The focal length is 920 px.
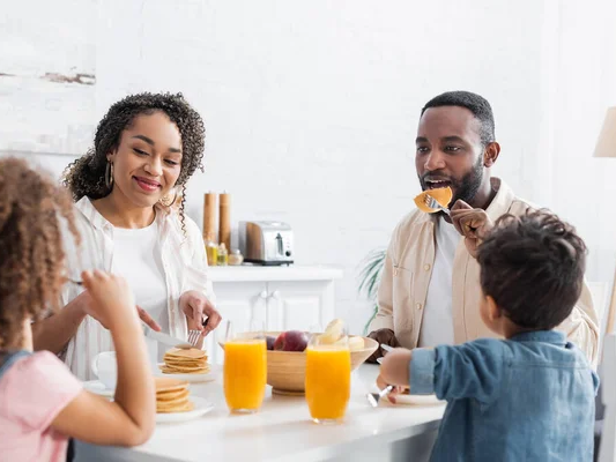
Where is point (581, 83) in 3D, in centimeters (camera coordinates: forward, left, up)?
(518, -154, 83)

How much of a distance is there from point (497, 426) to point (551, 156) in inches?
161

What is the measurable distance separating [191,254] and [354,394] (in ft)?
2.75

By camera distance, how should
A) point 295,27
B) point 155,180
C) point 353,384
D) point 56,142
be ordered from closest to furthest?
point 353,384
point 155,180
point 56,142
point 295,27

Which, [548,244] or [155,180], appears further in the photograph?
[155,180]

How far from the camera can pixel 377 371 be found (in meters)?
2.14

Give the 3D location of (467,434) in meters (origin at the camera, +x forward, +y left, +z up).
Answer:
(1.55, -0.27, -0.34)

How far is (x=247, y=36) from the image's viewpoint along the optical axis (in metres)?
4.29

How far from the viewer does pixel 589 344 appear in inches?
83.5

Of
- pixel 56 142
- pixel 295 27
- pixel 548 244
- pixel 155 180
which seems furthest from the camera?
pixel 295 27

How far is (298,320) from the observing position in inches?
155

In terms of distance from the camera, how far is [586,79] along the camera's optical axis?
516cm

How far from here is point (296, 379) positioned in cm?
180

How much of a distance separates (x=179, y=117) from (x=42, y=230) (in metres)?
1.24

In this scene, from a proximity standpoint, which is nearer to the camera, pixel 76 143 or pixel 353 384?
pixel 353 384

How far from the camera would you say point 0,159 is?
1304 millimetres

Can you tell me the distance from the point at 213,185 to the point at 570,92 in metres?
2.27

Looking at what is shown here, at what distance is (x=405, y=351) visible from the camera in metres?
1.55

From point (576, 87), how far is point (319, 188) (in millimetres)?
1711

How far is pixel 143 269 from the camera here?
2393 mm

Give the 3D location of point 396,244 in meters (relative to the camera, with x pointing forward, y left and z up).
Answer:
(2.55, -0.25, -0.04)

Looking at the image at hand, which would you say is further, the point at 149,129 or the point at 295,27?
the point at 295,27

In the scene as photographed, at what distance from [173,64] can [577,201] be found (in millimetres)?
2460
